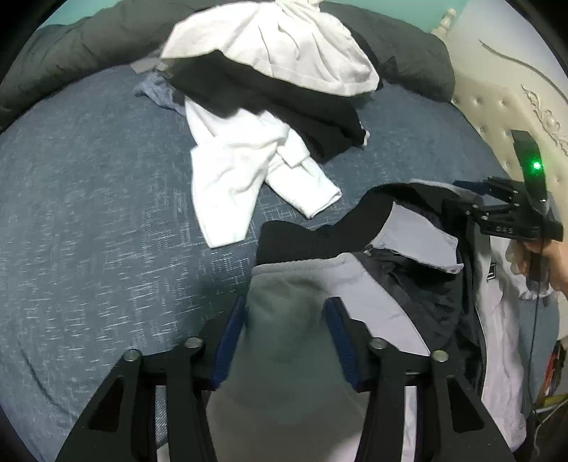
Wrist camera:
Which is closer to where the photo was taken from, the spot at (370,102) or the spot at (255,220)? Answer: the spot at (255,220)
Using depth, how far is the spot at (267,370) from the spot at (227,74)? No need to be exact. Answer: 27 cm
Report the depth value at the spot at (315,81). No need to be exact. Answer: 21 cm
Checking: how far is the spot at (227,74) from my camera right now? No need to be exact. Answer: 18 cm
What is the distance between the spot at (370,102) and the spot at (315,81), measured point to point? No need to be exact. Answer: 21 cm
